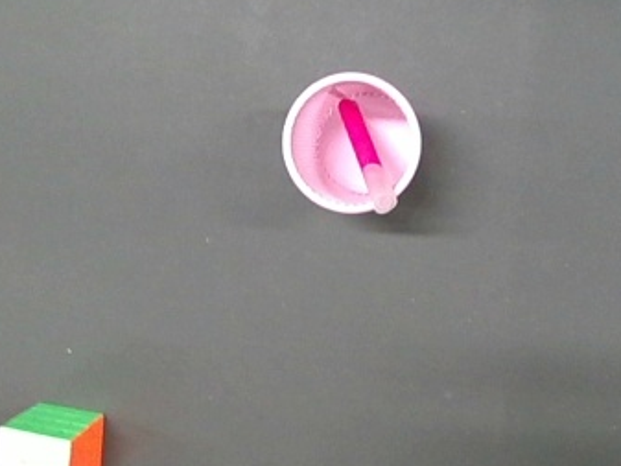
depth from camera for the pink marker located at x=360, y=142 About 49.0 centimetres
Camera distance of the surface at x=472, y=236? About 54.9 centimetres
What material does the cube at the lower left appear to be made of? Apparently plastic
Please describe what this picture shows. A pink marker-like object rests in a round white and pink cup on a dark grey surface, with part of a white, green and orange cube visible at the lower left.
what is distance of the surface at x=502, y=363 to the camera About 55.5 centimetres
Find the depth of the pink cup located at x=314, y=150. About 53.3 centimetres
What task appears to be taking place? Possibly placing or retrieving a marker
